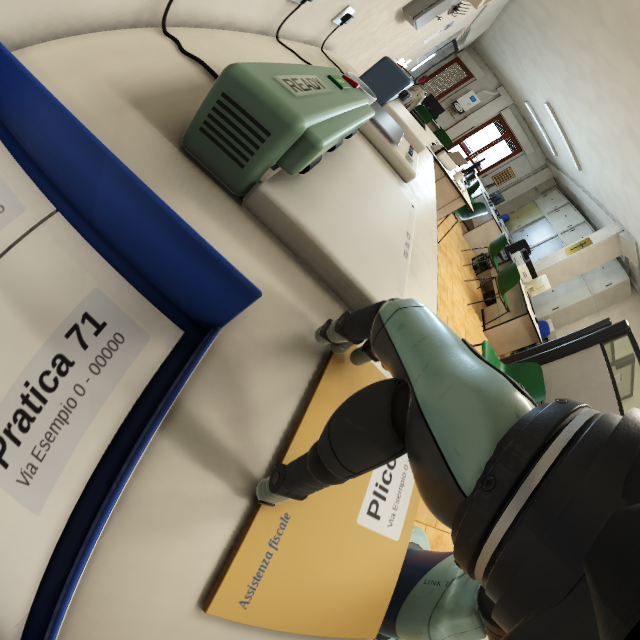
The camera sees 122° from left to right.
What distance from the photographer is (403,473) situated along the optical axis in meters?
0.239

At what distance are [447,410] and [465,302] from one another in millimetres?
3890

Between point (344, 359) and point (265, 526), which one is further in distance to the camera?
point (344, 359)

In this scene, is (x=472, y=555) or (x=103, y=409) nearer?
(x=472, y=555)

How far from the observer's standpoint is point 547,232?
5430mm

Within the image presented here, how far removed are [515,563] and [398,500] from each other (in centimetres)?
21.8

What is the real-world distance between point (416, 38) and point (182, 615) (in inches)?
116.11

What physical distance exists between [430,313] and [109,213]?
0.167m

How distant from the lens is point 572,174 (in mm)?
4423

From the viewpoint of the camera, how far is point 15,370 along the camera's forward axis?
85mm

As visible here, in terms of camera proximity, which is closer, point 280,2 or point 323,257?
point 323,257

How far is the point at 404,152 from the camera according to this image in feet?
1.862

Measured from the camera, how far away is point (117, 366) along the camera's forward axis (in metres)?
0.123

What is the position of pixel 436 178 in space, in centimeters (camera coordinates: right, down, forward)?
(106.3, -129.1, 238.3)

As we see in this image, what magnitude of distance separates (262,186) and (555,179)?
10160mm

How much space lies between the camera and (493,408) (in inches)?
2.63

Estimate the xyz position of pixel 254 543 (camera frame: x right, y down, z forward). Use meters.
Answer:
(-0.037, 0.127, 0.134)

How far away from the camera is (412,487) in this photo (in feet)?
0.790

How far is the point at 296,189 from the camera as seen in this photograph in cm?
23.9

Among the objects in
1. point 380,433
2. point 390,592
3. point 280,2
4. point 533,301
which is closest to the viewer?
point 380,433

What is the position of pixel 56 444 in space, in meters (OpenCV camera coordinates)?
(-0.118, 0.056, 0.089)

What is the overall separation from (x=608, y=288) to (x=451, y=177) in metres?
3.970

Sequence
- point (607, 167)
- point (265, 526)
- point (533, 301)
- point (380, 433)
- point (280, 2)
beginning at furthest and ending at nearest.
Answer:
point (533, 301) > point (607, 167) > point (280, 2) > point (265, 526) > point (380, 433)
